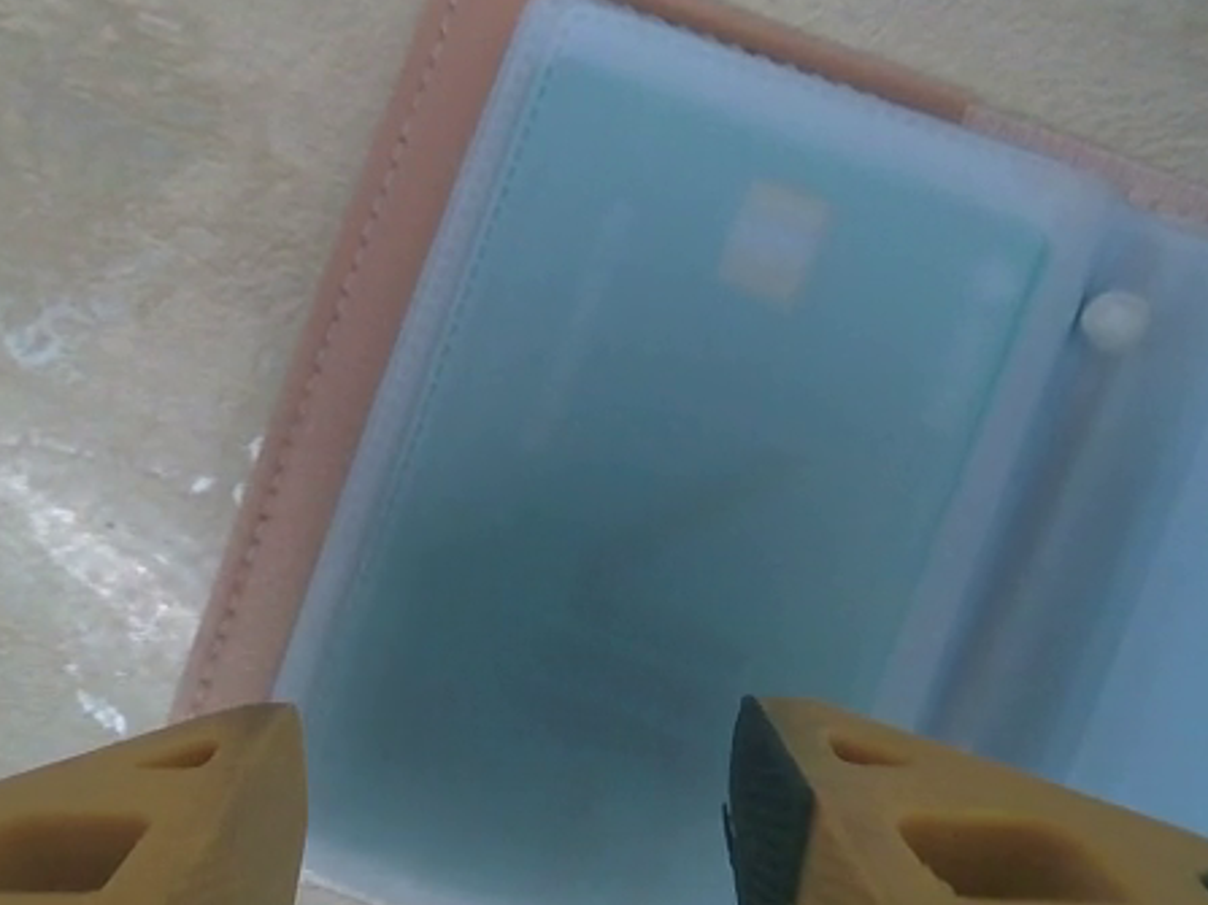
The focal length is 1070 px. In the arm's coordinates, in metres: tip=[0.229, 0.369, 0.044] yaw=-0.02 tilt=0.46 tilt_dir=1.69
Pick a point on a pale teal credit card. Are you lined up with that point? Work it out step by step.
Pale teal credit card: at (660, 509)
Where the gripper would land: (537, 693)
Gap right in the image ≈ 0.013 m
Gap up in the image ≈ 0.019 m
Image right, in the arm's axes = (cos(yaw), sin(yaw)) = (cos(-0.02), sin(-0.02)) = (1.000, -0.020)
Image up, in the arm's axes = (-sin(yaw), cos(yaw)) = (0.020, 1.000)
Move = gap right · image right + gap up · image up = 0.013 · (1.000, -0.020) + 0.019 · (0.020, 1.000) = (0.013, 0.019) m
Target = tip + move = (0.229, 0.369) + (0.013, 0.019) = (0.242, 0.388) m
Length of the move = √(0.013² + 0.019²) = 0.023 m
Lined up (within 0.02 m)? 0.023 ≥ 0.02, so no
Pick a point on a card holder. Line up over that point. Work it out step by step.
Card holder: at (349, 320)
Where the gripper would land: (537, 693)
Gap right in the image ≈ -0.022 m
Gap up in the image ≈ 0.039 m
Image right, in the arm's axes = (cos(yaw), sin(yaw)) = (cos(-0.02), sin(-0.02)) = (1.000, -0.020)
Image up, in the arm's axes = (-sin(yaw), cos(yaw)) = (0.020, 1.000)
Move = gap right · image right + gap up · image up = -0.022 · (1.000, -0.020) + 0.039 · (0.020, 1.000) = (-0.021, 0.039) m
Target = tip + move = (0.229, 0.369) + (-0.021, 0.039) = (0.208, 0.408) m
Length of the move = √((-0.021)² + 0.039²) = 0.044 m
Lined up before moving (within 0.02 m)? 0.044 ≥ 0.02, so no
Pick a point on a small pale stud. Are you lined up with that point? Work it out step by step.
Small pale stud: at (1117, 322)
Where the gripper would land: (537, 693)
Gap right in the image ≈ 0.060 m
Gap up in the image ≈ 0.038 m
Image right, in the arm's axes = (cos(yaw), sin(yaw)) = (cos(-0.02), sin(-0.02)) = (1.000, -0.020)
Image up, in the arm's axes = (-sin(yaw), cos(yaw)) = (0.020, 1.000)
Move = gap right · image right + gap up · image up = 0.060 · (1.000, -0.020) + 0.038 · (0.020, 1.000) = (0.061, 0.037) m
Target = tip + move = (0.229, 0.369) + (0.061, 0.037) = (0.290, 0.406) m
Length of the move = √(0.061² + 0.037²) = 0.071 m
Lined up (within 0.02 m)? 0.071 ≥ 0.02, so no
